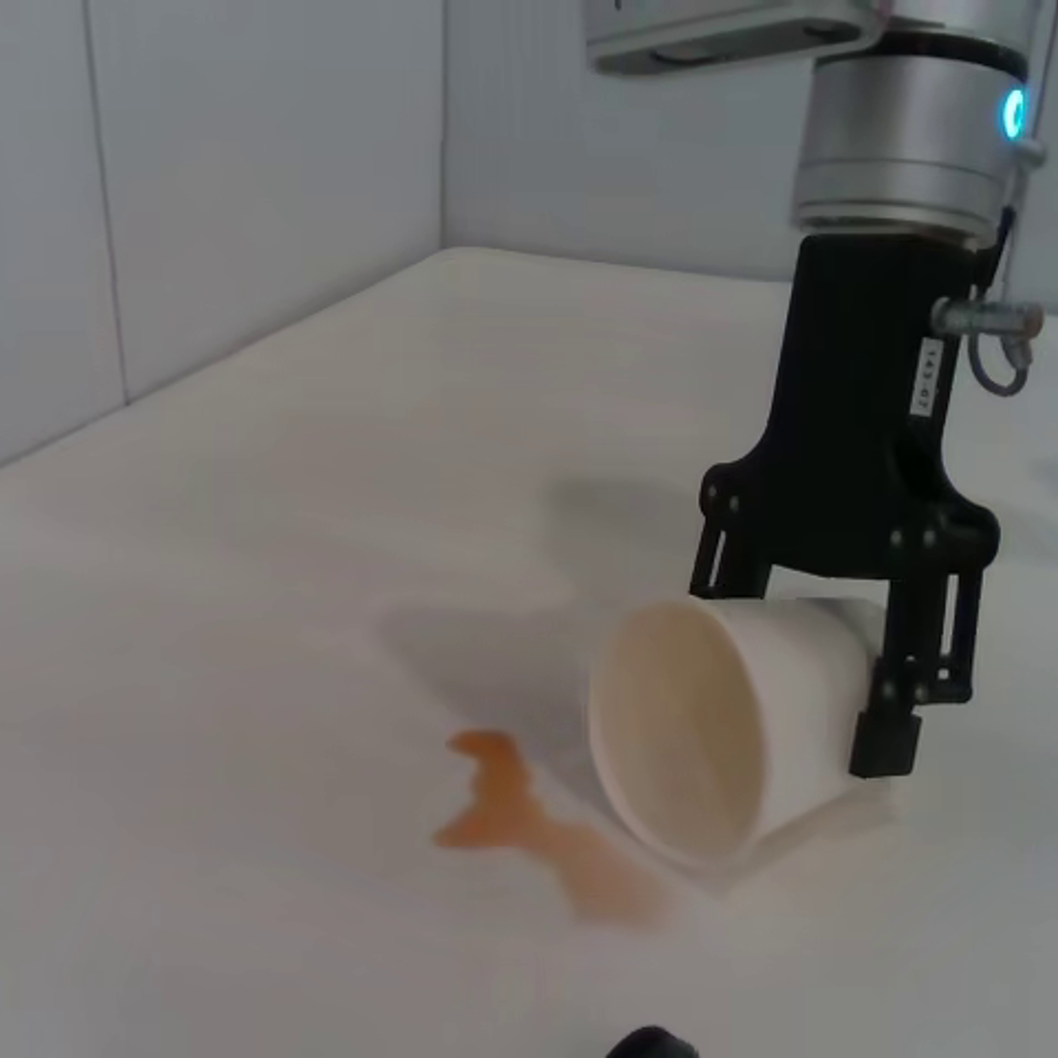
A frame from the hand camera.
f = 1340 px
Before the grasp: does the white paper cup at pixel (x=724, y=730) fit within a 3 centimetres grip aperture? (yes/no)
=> no
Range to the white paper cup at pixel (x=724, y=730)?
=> 37 centimetres.
